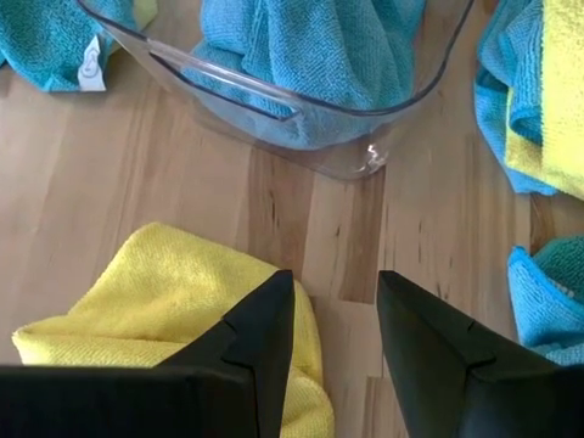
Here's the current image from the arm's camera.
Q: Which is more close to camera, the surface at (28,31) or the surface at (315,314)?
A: The surface at (315,314)
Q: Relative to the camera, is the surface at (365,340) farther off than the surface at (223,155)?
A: No
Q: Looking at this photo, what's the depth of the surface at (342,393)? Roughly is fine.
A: Roughly 22 cm
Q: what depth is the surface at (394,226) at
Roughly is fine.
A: Roughly 24 cm
